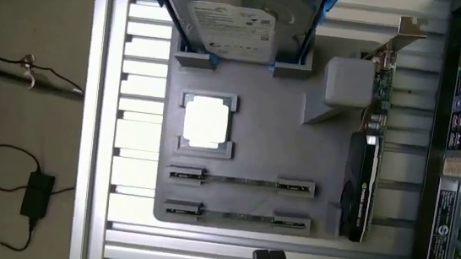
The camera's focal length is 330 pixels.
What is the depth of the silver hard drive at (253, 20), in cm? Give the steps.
Actual span ≈ 9.6 cm
Edges: (176, 11), (310, 28)
Apparent span = √((310 - 176)² + (28 - 11)²) = 135 px
Depth = focal length · actual span / apparent span = 330 · 9.6 / 135 = 23.5 cm
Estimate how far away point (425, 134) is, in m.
0.342
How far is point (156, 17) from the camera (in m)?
0.346
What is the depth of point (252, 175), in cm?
34.1
